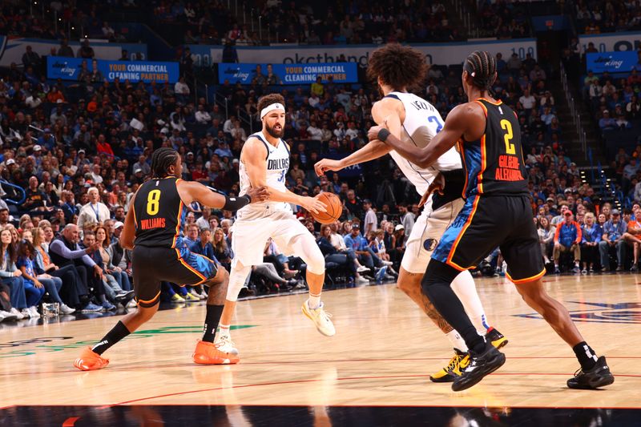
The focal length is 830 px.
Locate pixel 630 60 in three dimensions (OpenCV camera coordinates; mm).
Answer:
(9957, -4908, 26672)

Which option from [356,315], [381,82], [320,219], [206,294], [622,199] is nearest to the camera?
[381,82]

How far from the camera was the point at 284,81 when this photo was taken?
85.2ft

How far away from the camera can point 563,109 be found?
2750cm

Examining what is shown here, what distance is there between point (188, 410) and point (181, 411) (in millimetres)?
42

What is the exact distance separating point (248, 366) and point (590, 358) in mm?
2629

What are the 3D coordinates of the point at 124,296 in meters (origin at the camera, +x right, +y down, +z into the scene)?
(-2.89, 1.23, 12.27)

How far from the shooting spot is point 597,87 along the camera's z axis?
1034 inches

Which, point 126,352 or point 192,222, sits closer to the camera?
point 126,352

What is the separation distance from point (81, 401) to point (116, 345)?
2941 millimetres

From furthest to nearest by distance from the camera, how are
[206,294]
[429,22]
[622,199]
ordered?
1. [429,22]
2. [622,199]
3. [206,294]

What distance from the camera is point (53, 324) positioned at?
33.7 feet

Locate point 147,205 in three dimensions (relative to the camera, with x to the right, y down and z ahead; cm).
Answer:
(-133, -6, 636)

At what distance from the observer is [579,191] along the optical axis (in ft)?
69.7

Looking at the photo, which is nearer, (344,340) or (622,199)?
(344,340)

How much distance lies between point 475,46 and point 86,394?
24.4 meters

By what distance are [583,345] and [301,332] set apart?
416 centimetres

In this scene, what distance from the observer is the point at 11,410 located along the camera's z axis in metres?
4.68

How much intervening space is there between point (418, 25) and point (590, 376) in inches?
993

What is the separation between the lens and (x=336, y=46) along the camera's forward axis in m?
27.1

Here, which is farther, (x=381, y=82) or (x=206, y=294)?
(x=206, y=294)

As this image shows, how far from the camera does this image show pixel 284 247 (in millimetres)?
7145

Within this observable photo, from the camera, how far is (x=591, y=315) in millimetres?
8594
